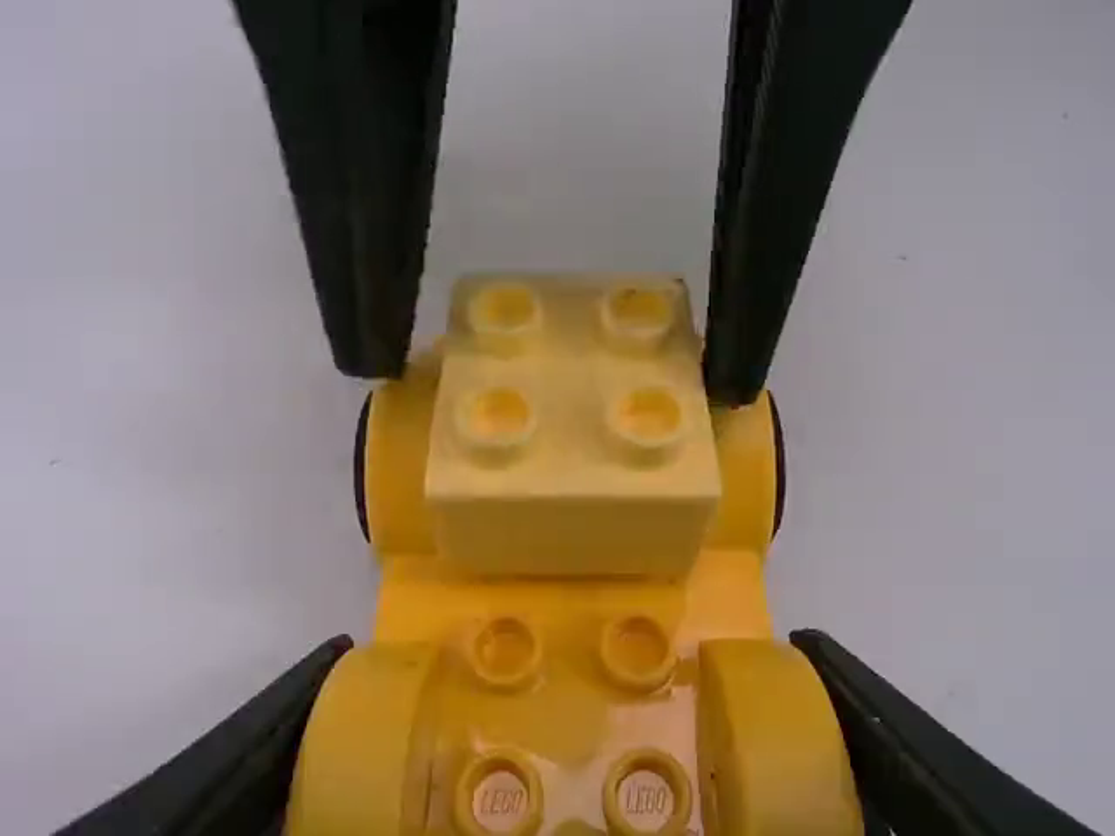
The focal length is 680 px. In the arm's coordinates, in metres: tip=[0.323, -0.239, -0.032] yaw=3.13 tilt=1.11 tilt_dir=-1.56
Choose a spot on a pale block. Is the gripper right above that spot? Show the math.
Pale block: at (574, 533)
Spot straight below the gripper: (575, 671)
Gap right in the image: about 0.002 m
Gap up in the image: about 0.008 m
Image right, in the arm's axes = (cos(yaw), sin(yaw)) = (cos(3.13), sin(3.13)) = (-1.000, 0.012)
Image up, in the arm's axes = (-sin(yaw), cos(yaw)) = (-0.012, -1.000)
Move = gap right * image right + gap up * image up = 0.002 * (-1.000, 0.012) + 0.008 * (-0.012, -1.000) = (-0.002, -0.008) m
Goal = tip + move = (0.323, -0.239) + (-0.002, -0.008) = (0.321, -0.247) m
Length of the move = sqrt((-0.002)^2 + (-0.008)^2) = 0.008 m
Lined up (within 0.02 m)? 0.008 < 0.02, so yes
